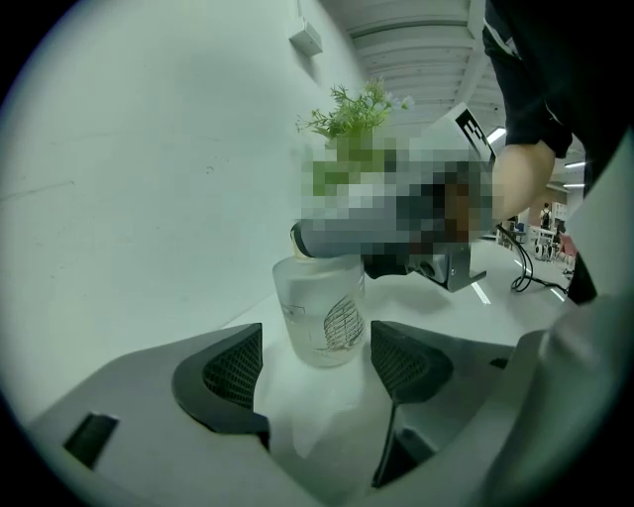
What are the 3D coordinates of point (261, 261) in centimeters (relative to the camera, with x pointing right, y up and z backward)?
(-8.0, -1.5, -20.4)

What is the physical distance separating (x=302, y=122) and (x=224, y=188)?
232mm

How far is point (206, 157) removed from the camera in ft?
0.410

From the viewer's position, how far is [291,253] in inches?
10.19

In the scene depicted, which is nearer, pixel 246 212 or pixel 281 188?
pixel 246 212

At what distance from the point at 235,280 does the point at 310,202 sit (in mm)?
197

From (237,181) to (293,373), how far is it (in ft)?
0.706

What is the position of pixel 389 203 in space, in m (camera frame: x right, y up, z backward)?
(0.038, 0.025, -0.072)

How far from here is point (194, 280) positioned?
0.424 ft

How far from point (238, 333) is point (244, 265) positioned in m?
0.132

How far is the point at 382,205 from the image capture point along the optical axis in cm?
7.2

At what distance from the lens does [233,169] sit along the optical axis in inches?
6.10

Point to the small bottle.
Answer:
[319,312]

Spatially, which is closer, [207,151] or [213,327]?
[207,151]

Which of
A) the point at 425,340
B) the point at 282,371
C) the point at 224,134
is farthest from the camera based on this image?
the point at 224,134

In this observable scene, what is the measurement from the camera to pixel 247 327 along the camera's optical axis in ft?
0.236

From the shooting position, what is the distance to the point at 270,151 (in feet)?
0.651

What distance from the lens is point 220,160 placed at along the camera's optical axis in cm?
13.9
